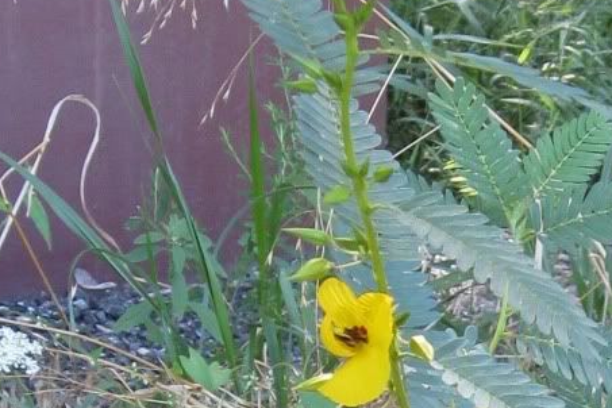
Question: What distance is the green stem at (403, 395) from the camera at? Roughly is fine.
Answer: 64 cm

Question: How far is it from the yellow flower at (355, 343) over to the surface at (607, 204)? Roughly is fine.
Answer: 13 cm

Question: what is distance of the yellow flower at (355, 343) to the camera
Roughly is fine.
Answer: 62 cm

